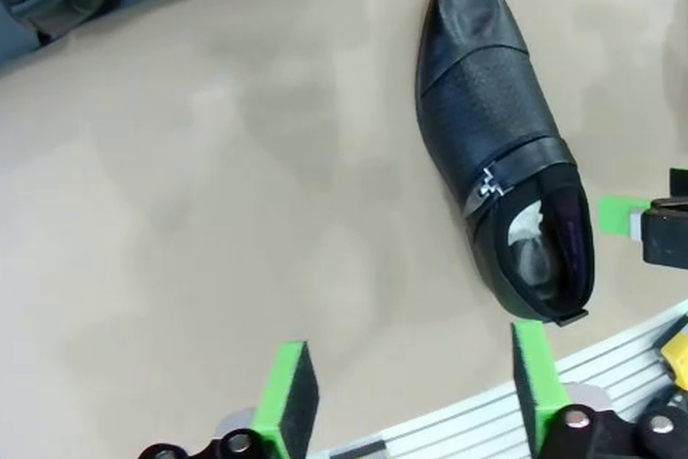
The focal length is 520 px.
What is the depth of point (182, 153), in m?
0.360
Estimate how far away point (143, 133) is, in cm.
34.9
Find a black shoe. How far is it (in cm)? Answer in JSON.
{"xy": [498, 151], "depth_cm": 35.1}
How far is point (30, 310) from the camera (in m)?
0.349
